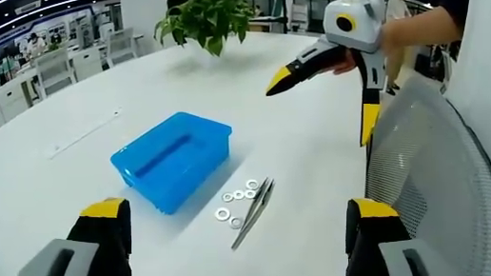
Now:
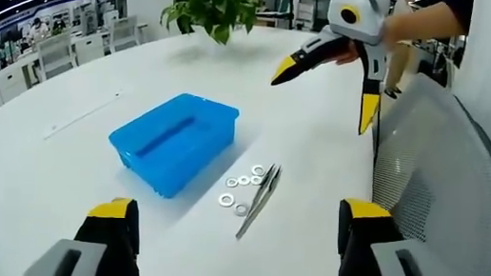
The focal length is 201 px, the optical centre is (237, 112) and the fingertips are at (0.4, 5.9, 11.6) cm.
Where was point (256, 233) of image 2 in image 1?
[252, 244]
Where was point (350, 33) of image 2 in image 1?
[347, 42]
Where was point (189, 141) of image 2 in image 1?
[186, 159]
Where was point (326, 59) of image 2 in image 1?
[323, 69]
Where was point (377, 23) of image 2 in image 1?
[373, 30]
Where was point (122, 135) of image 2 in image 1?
[122, 156]
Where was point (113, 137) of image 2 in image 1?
[114, 158]
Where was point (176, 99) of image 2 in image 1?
[172, 118]
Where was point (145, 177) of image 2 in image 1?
[146, 195]
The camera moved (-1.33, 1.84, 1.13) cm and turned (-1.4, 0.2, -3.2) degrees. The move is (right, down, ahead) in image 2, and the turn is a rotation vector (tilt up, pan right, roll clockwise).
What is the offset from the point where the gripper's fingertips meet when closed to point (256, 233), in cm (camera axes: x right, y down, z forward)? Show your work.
In image 1: (252, 244)
Lens distortion: too large to triangulate
Depth ≈ 18.5 cm
Right of the camera ≈ 2.0 cm
Down from the camera ≈ 12.9 cm
From the fingertips = (right, down, depth) − fingertips = (2.0, 12.9, 18.5) − (0.4, 5.9, 11.6) = (1.6, 7.0, 6.9) cm
Between the fingers? no
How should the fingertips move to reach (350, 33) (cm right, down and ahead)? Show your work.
In image 1: (347, 42)
Lens distortion: too large to triangulate
Depth ≈ 22.8 cm
Right of the camera ≈ 15.5 cm
Down from the camera ≈ -10.7 cm
From the fingertips = (right, down, depth) − fingertips = (15.5, -10.7, 22.8) − (0.4, 5.9, 11.6) = (15.1, -16.6, 11.2) cm
Between the fingers? no
